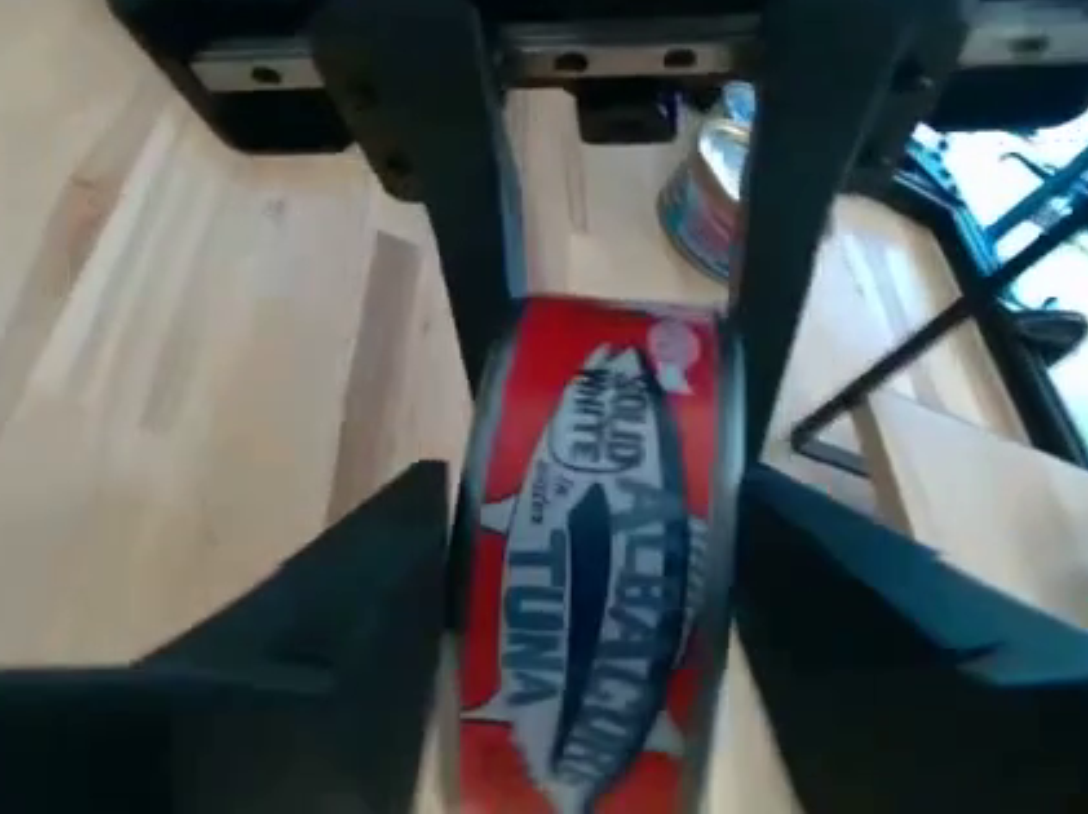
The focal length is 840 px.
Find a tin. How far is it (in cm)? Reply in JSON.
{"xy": [600, 476], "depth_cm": 8.9}
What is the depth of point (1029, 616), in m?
0.066
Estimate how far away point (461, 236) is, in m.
0.138
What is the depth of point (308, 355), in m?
0.280
